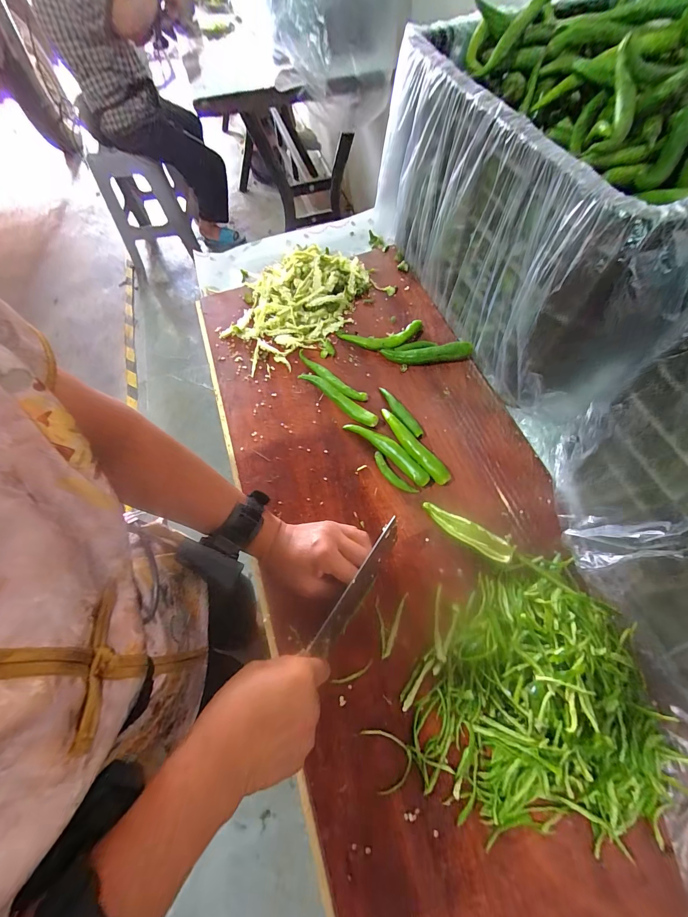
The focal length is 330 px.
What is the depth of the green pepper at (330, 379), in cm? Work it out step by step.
Opposite edges: (299, 357), (367, 400)
True size ≈ 12.5 cm
Apparent size = √((367 − 299)² + (400 − 357)²) = 80 px
Depth = focal length × true size / apparent size = 330 × 12.5 / 80 = 51.6 cm
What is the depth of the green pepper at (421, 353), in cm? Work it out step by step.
Opposite edges: (386, 359), (473, 350)
True size ≈ 13.5 cm
Apparent size = √((473 − 386)² + (359 − 350)²) = 87 px
Depth = focal length × true size / apparent size = 330 × 13.5 / 87 = 51.2 cm
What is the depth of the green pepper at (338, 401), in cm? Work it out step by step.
Opposite edges: (300, 374), (376, 426)
True size ≈ 13.6 cm
Apparent size = √((376 − 300)² + (426 − 374)²) = 92 px
Depth = focal length × true size / apparent size = 330 × 13.6 / 92 = 48.8 cm
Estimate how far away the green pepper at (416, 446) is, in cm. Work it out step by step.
Opposite edges: (381, 409), (448, 483)
True size ≈ 13.9 cm
Apparent size = √((448 − 381)² + (483 − 409)²) = 100 px
Depth = focal length × true size / apparent size = 330 × 13.9 / 100 = 45.9 cm
